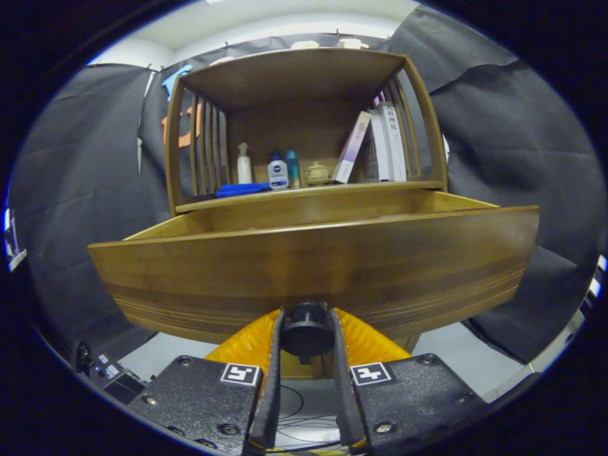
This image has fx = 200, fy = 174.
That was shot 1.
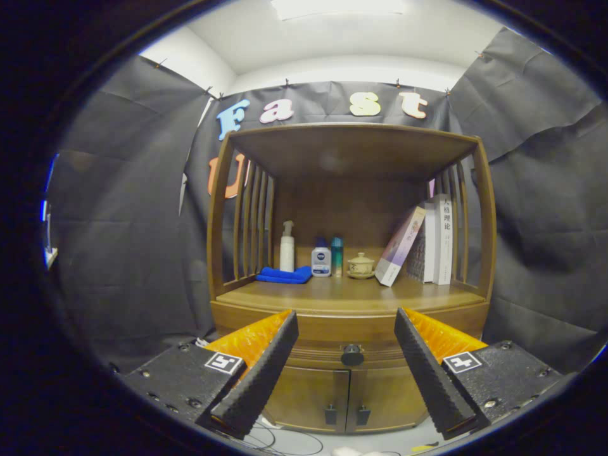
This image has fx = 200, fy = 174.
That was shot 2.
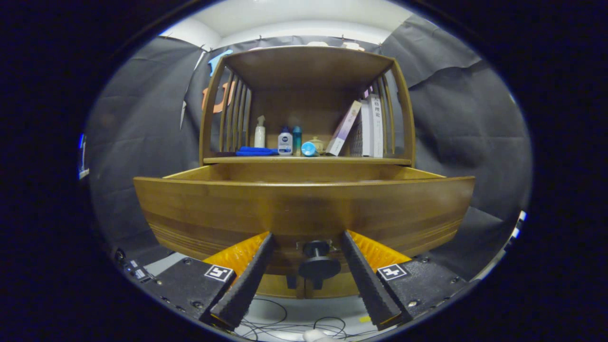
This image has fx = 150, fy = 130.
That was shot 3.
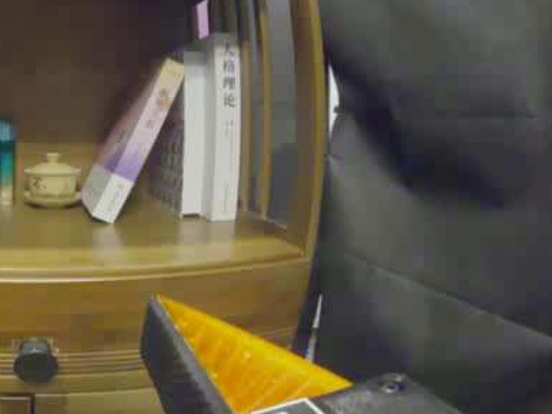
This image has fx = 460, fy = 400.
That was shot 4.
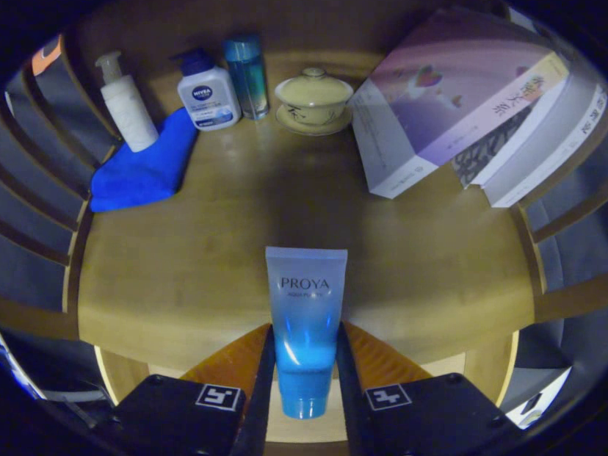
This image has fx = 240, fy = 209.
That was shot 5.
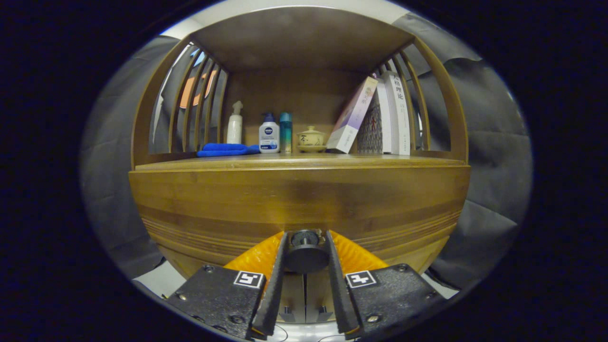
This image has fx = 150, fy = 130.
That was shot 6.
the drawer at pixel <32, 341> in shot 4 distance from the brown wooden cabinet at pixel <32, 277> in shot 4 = 6.9 cm
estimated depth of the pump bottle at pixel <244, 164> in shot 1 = 62.8 cm
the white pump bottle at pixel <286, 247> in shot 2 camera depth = 65.6 cm
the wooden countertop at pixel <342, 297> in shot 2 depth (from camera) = 40.6 cm
